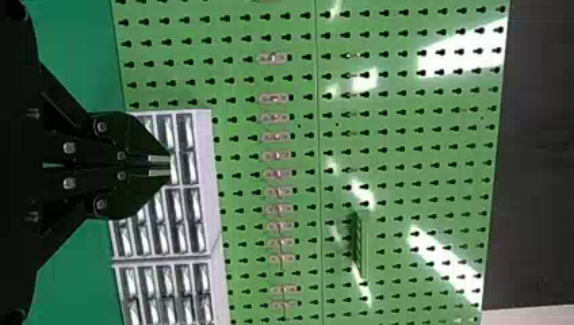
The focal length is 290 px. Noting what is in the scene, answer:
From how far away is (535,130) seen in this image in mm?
864

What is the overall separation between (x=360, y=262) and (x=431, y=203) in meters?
0.261

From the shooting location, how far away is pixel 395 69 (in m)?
0.753

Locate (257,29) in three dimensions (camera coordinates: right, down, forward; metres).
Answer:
(-0.070, -0.337, 0.724)

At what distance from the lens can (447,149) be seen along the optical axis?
79.7 centimetres

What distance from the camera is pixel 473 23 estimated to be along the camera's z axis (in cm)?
73.8

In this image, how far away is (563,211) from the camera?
920 millimetres

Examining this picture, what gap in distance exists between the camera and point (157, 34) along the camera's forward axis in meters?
0.719

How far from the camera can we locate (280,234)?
82.5 centimetres

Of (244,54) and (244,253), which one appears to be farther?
(244,253)

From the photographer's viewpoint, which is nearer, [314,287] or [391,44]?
[391,44]

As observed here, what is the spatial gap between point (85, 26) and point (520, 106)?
1.138m

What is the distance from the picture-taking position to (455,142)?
794mm

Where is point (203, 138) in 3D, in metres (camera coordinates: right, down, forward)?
(-0.191, -0.060, 0.676)

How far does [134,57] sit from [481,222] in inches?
41.22

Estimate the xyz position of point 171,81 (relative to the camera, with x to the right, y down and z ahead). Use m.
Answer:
(-0.295, -0.212, 0.747)

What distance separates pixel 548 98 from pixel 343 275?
0.794m

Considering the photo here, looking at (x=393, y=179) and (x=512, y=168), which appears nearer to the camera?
(x=393, y=179)

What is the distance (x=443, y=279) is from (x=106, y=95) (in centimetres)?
104.1

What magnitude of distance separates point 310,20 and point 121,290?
0.784 m

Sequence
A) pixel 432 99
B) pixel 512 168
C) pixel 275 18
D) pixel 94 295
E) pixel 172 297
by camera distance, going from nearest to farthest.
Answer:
pixel 94 295
pixel 172 297
pixel 275 18
pixel 432 99
pixel 512 168

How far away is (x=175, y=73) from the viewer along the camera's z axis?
73.7 centimetres

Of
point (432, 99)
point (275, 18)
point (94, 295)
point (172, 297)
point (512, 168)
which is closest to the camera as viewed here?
point (94, 295)
